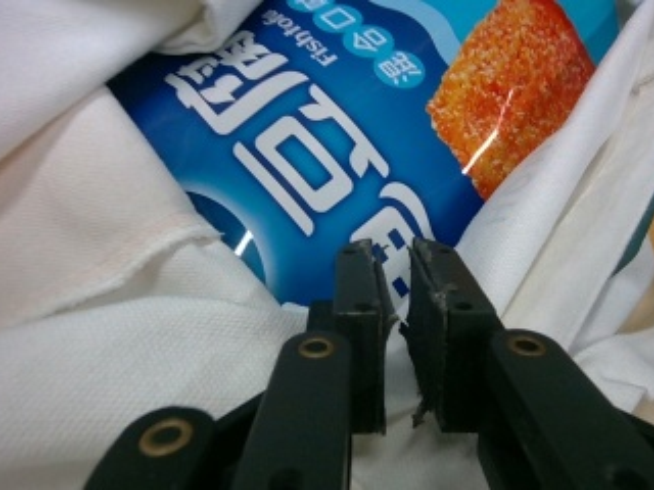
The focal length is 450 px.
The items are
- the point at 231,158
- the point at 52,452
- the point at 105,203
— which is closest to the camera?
the point at 52,452

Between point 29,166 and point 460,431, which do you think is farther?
point 29,166

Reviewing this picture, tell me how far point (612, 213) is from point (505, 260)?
35 mm

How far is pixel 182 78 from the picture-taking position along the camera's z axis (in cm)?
14.7

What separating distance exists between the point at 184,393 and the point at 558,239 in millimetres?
85

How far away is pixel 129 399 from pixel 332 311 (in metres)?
0.037

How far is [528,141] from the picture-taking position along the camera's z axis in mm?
150

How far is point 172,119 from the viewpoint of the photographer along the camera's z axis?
0.467 ft

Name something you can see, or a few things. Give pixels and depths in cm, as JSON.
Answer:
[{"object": "packet", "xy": [334, 133], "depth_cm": 13.9}]

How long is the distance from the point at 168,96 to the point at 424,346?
0.114 meters

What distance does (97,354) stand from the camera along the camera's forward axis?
7.8 cm

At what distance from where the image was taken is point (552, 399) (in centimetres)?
5.7

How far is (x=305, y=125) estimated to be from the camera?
0.140 meters

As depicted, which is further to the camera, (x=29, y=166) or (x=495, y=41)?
(x=495, y=41)

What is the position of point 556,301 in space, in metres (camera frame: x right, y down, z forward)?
(0.049, 0.012, 0.092)

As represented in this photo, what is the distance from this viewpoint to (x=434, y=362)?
0.077 m

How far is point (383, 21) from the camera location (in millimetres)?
156

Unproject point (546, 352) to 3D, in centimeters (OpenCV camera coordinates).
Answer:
(3.4, 1.7, 6.6)
